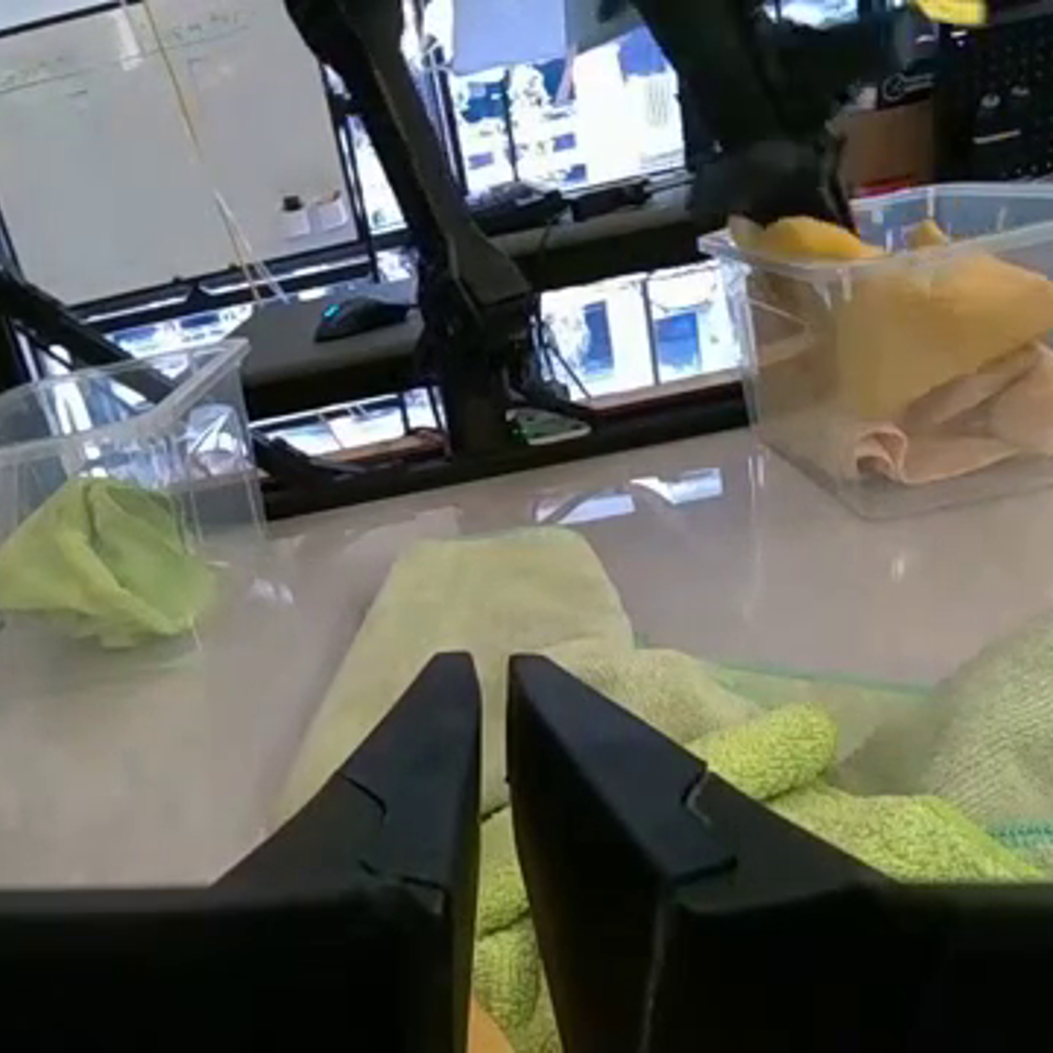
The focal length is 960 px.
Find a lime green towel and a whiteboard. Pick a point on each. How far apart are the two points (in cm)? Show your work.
Lime green towel: at (95, 568), depth: about 52.5 cm
Whiteboard: at (103, 185), depth: about 325.5 cm
Gap across the image: about 148.2 cm
Depth gap = 325.5 - 52.5 = 273.0 cm
Total distance = sqrt(gap across the image^2 + depth gap^2) = sqrt(148.2^2 + 273.0^2) = 310.6 cm
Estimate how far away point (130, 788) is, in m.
0.450
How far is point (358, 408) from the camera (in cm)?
106.0
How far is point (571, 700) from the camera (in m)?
0.092
